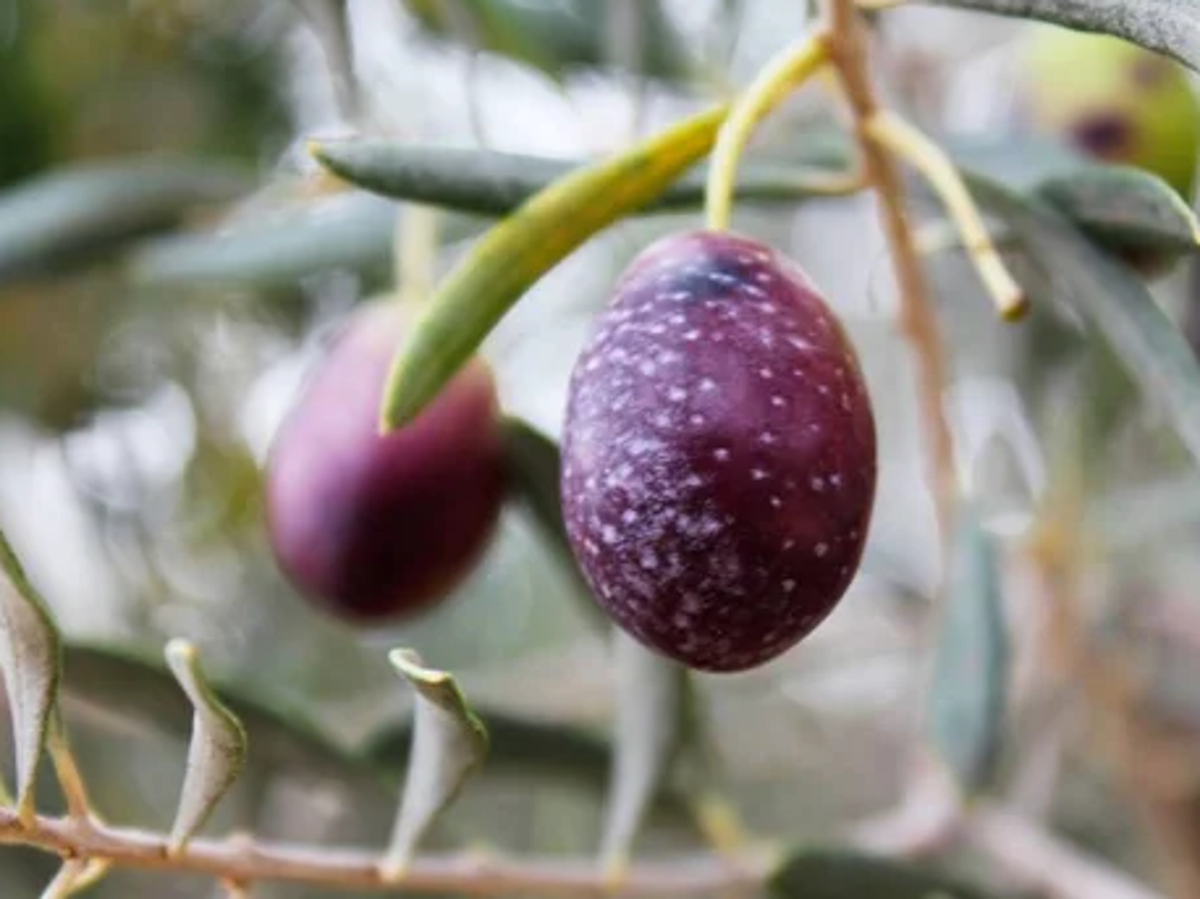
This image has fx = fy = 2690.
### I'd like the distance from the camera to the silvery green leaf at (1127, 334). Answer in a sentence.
The camera's distance to the silvery green leaf at (1127, 334) comes out to 14.2 centimetres.

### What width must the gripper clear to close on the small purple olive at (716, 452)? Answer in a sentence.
To fit around the small purple olive at (716, 452), the fingers should spread 1.4 centimetres.

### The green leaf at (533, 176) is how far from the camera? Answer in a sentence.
Measured from the camera, the green leaf at (533, 176) is 14.1 centimetres away.

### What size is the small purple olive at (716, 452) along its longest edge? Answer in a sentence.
The span of the small purple olive at (716, 452) along its longest direction is 2.0 centimetres.

